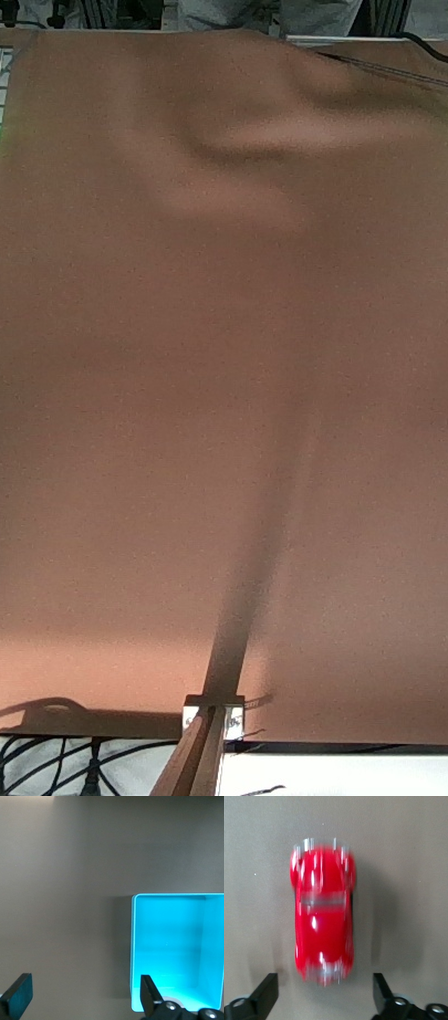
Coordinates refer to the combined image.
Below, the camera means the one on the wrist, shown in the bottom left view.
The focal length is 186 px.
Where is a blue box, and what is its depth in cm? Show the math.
Location: (216, 949)
Endpoints: (181, 894), (181, 1003)
Span in the image = 1003 − 894 = 109 px
Real span ≈ 32.5 cm
Depth = focal length × real span / span in the image = 186 × 32.5 / 109 = 55.5 cm
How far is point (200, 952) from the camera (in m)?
0.58
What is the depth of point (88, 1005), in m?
0.60
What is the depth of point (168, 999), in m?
0.55
